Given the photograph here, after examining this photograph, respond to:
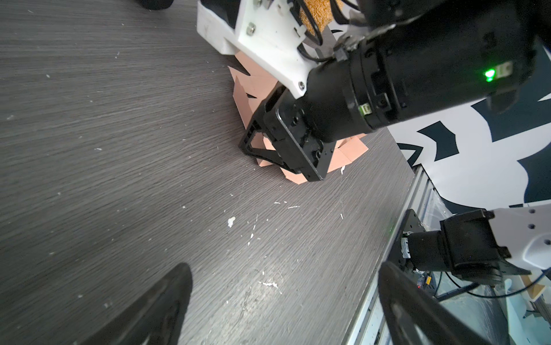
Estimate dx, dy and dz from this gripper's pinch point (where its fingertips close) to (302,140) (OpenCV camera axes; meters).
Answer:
(0.015, -0.068, 0.048)

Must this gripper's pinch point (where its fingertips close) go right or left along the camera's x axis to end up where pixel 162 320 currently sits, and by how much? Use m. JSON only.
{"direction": "left", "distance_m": 0.048}

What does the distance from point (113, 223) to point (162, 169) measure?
56mm

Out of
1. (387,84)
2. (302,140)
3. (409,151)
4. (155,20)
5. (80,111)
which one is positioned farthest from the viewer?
(409,151)

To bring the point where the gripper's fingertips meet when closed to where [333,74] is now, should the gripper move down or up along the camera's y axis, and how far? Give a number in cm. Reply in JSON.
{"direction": "up", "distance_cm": 10.7}

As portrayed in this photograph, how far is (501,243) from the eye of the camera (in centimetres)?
25.0

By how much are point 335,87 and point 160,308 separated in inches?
5.53

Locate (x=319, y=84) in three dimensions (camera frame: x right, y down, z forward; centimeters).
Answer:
(2.6, -5.3, 13.6)

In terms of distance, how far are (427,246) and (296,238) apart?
252 mm

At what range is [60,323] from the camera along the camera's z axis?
126mm

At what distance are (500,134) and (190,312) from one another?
690 millimetres

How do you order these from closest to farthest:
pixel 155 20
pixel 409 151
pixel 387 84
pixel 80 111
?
pixel 387 84
pixel 80 111
pixel 155 20
pixel 409 151

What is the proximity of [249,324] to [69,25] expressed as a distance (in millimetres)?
320

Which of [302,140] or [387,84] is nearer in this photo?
[387,84]

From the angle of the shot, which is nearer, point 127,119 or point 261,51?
point 261,51

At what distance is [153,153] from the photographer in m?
0.19

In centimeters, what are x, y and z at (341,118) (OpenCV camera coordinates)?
(4.1, -3.0, 13.5)

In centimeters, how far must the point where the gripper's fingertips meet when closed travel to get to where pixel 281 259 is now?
14.6

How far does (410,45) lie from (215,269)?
0.22 meters

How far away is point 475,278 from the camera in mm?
276

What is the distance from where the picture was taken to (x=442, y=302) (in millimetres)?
383

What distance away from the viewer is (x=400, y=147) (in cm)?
60.7

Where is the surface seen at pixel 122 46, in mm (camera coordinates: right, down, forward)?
(-172, -118, 206)

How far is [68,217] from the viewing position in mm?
143

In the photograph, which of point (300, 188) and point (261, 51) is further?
point (300, 188)

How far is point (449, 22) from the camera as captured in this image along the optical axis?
92 millimetres

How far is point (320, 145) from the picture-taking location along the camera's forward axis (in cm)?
15.7
